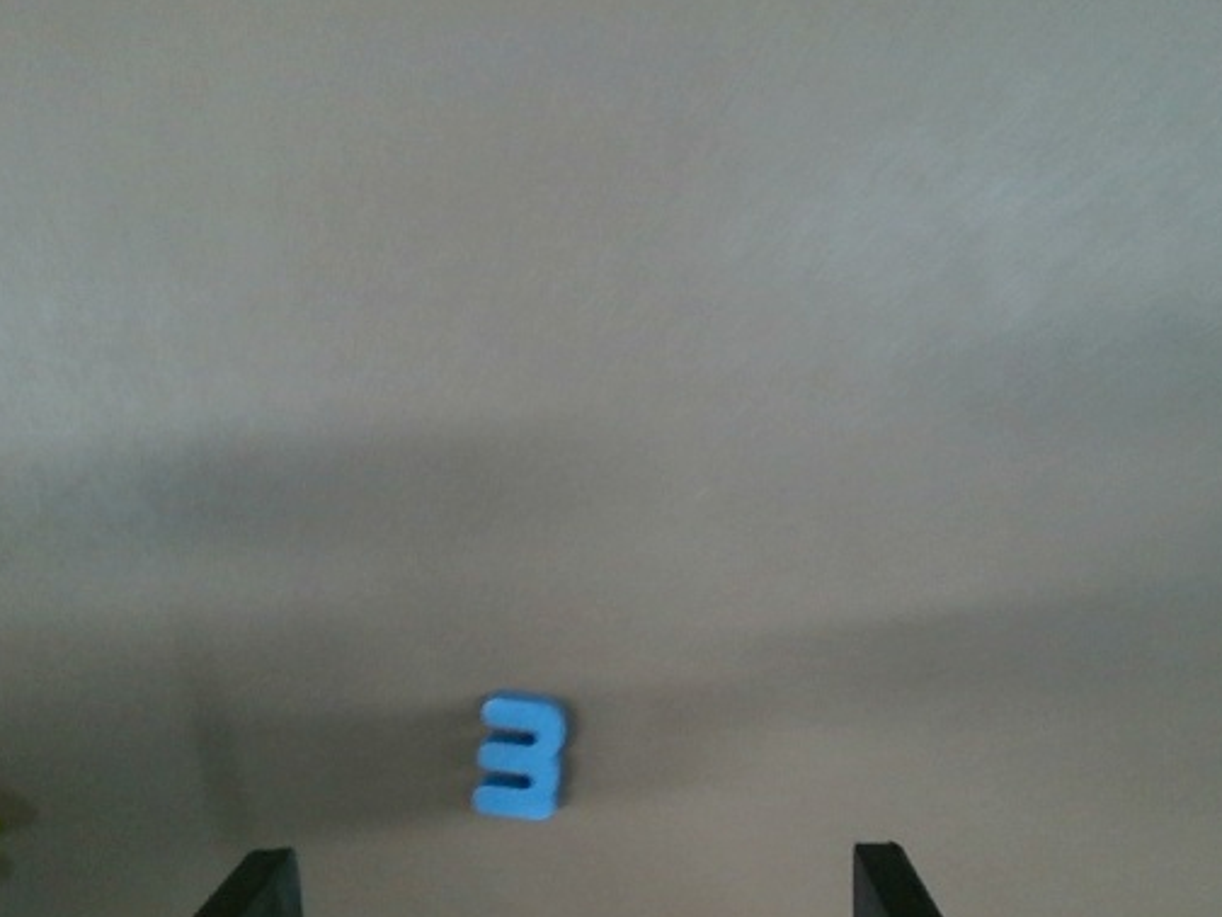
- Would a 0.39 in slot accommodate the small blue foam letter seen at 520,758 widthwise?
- no
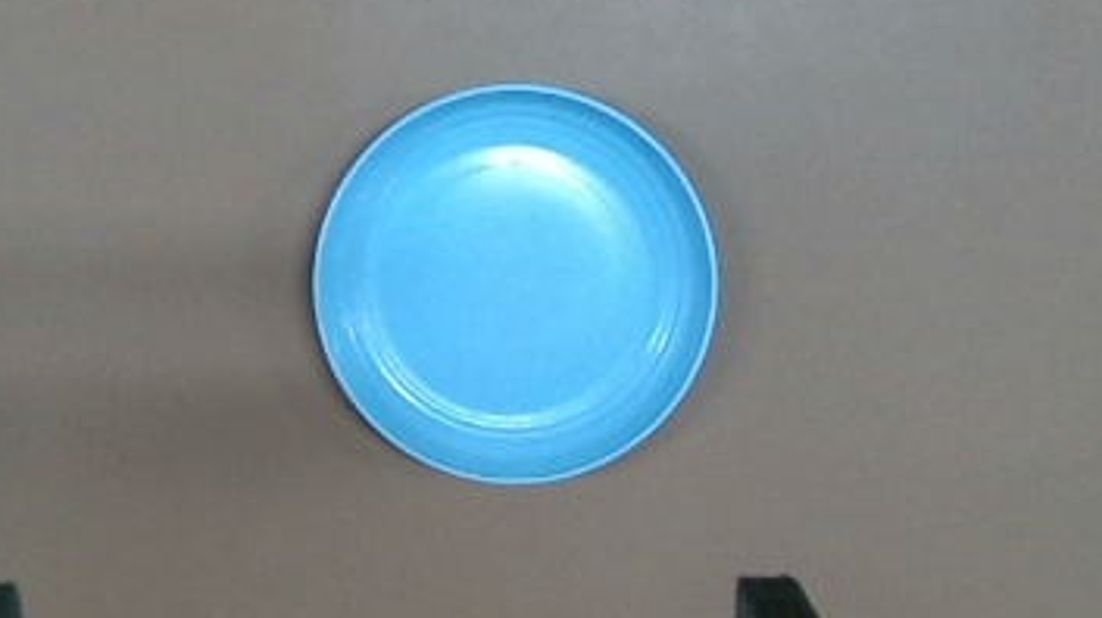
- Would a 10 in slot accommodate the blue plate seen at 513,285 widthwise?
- yes
